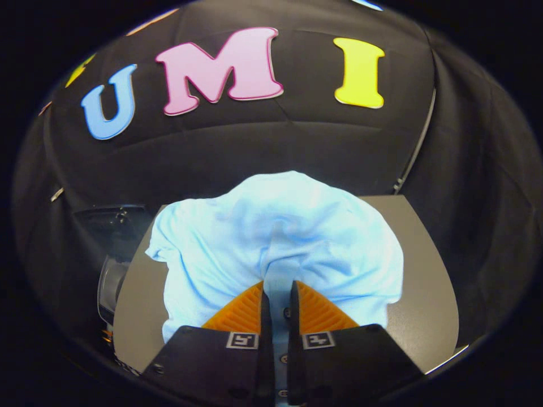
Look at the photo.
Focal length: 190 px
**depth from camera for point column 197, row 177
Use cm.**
I'd say 58.3 cm.

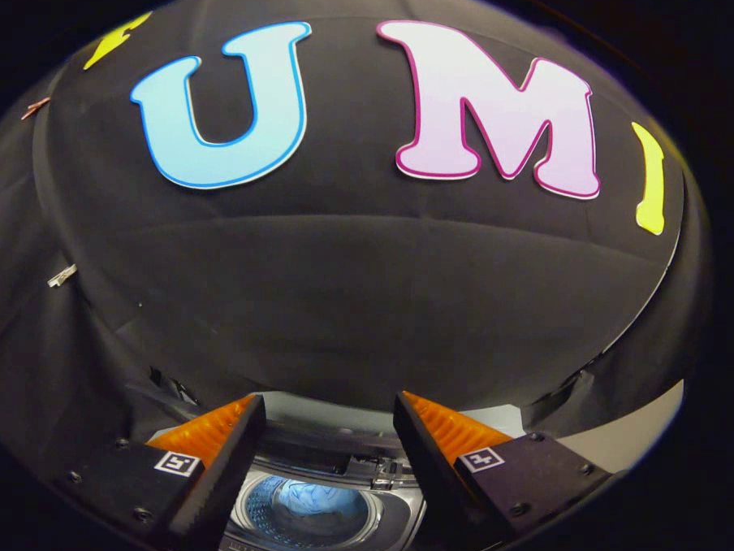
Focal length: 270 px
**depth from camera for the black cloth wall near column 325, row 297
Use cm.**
I'd say 45.5 cm.

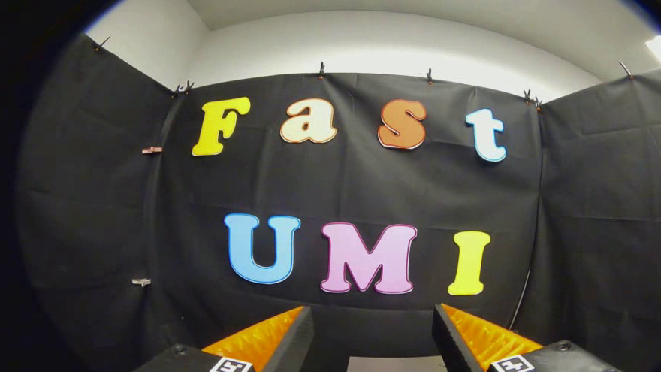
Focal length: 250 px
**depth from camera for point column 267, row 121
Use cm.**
I'd say 42.1 cm.

